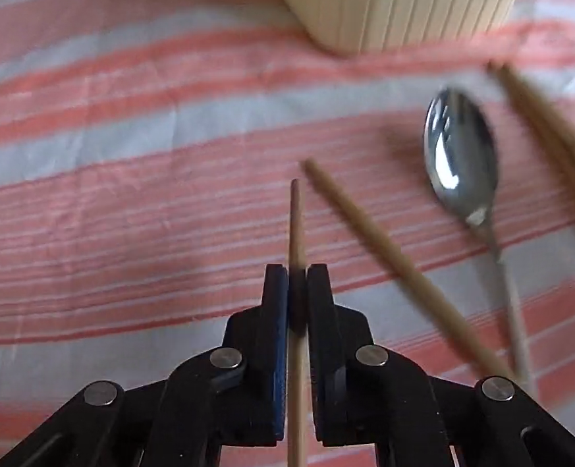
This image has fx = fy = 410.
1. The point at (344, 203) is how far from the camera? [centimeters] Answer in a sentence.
Measured from the camera, the point at (344, 203) is 17.4 centimeters away.
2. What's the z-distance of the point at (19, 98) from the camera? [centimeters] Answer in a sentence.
The range from the camera to the point at (19, 98) is 19.6 centimeters.
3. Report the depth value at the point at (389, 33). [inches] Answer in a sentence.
The point at (389, 33) appears at a camera distance of 8.1 inches.
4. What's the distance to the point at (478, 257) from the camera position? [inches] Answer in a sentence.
The range from the camera to the point at (478, 257) is 6.6 inches.
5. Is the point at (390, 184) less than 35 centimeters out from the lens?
Yes.
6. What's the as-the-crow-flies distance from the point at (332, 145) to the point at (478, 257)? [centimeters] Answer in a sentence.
The real-world distance between the point at (332, 145) and the point at (478, 257) is approximately 8.6 centimeters.
